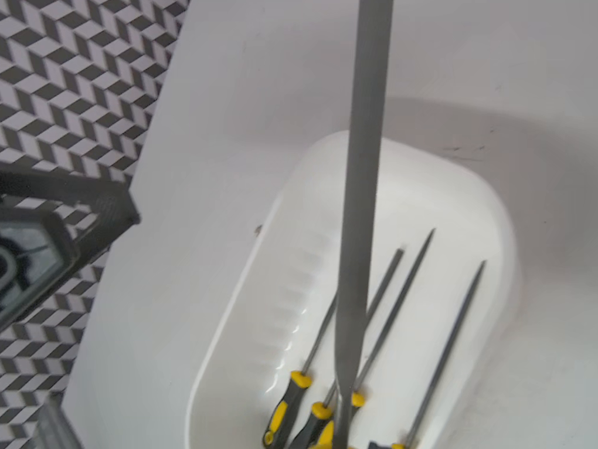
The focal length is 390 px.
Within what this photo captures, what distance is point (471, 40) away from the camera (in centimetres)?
27.6

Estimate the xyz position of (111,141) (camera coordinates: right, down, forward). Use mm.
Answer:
(-291, -119, 616)

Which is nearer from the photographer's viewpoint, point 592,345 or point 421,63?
point 592,345

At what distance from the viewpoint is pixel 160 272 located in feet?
1.477

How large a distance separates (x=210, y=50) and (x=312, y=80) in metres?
0.206

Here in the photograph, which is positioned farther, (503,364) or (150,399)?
(150,399)

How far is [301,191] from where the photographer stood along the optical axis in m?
0.296

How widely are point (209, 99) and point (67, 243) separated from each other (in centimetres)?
39.2

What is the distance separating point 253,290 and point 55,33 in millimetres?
483

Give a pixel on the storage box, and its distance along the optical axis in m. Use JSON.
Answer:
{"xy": [507, 249], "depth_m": 0.171}

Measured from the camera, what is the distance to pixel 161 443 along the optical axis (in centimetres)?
37.6

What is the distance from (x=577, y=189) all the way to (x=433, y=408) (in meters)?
0.138

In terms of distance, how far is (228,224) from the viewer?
39.1 cm

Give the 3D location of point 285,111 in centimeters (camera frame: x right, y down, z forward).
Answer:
(-1.2, -10.0, 37.9)

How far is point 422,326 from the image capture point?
0.798 feet

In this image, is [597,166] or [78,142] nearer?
[597,166]

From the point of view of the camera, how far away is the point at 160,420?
386 mm

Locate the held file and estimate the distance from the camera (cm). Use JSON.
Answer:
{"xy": [366, 177], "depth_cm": 8.2}

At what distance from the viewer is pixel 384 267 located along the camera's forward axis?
0.884ft
